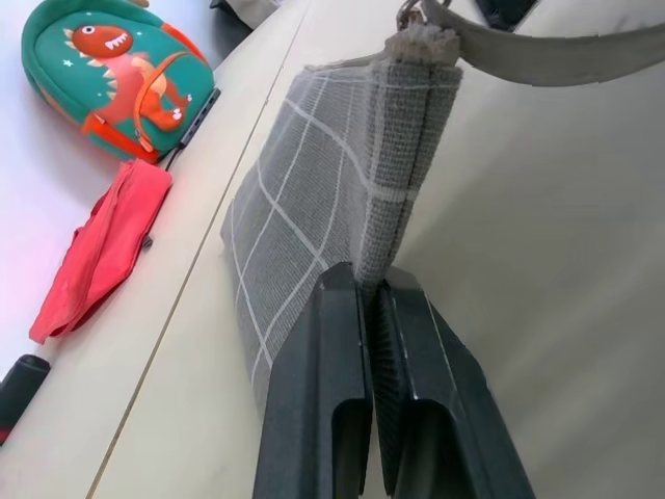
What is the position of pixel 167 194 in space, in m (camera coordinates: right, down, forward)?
(-0.202, -0.071, 0.512)

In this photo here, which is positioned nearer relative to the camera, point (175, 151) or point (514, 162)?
point (514, 162)

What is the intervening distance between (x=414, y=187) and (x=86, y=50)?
746 mm

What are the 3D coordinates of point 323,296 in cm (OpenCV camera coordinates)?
(-0.1, 0.8, 7.1)

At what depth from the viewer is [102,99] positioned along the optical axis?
0.614m

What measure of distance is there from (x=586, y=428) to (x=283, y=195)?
125mm

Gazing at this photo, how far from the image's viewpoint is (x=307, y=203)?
0.469 feet

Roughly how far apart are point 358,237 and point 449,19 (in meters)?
0.040

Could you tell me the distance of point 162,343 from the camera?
0.887 ft

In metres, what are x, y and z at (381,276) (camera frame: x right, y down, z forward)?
(0.010, 0.005, 0.077)

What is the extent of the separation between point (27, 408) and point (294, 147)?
0.460 meters

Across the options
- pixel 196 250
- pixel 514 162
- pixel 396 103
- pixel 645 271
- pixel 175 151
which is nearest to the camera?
pixel 396 103

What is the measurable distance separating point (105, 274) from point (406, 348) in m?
0.432

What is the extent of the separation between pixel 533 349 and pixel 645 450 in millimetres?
31

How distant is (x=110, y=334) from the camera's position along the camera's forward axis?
0.363m

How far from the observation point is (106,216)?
434 millimetres

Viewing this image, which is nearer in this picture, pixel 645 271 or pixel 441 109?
pixel 441 109

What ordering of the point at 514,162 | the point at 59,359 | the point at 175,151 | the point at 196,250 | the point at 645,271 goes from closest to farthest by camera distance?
the point at 645,271
the point at 514,162
the point at 196,250
the point at 59,359
the point at 175,151

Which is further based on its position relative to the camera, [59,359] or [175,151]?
[175,151]

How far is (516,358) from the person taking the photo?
0.354 feet

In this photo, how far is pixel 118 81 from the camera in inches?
24.79

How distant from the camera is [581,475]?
8.8 cm

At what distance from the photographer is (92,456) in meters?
0.250
